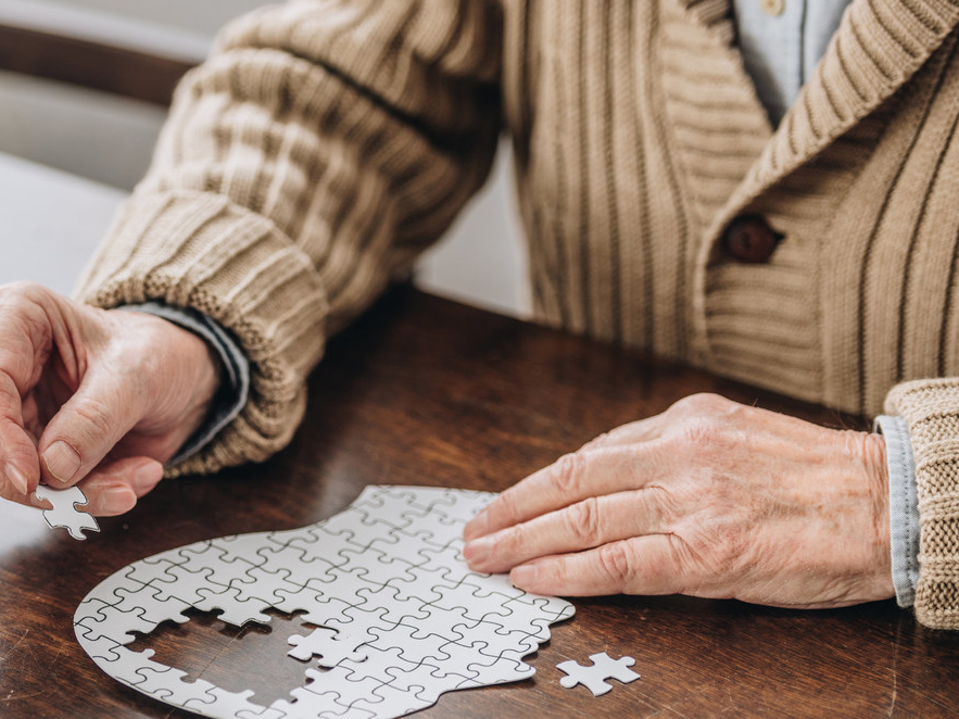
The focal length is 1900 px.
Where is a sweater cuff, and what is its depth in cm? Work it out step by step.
Position in the image: (227, 294)
Edges: (143, 189), (299, 421)
Size in pixels = sqrt((299 - 143)^2 + (421 - 189)^2) = 280 px
Physical size ≈ 12.4 cm
Distance = focal length * physical size / size in pixels = 1900 * 12.4 / 280 = 84.1 cm
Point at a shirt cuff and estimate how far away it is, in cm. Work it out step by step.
Position in the image: (903, 508)
Edges: (895, 416), (909, 605)
Size in pixels = sqrt((909 - 895)^2 + (605 - 416)^2) = 190 px
Physical size ≈ 7.1 cm
Distance = focal length * physical size / size in pixels = 1900 * 7.1 / 190 = 71.0 cm
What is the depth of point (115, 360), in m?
0.778
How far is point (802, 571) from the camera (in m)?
0.721
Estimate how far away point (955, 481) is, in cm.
70.7
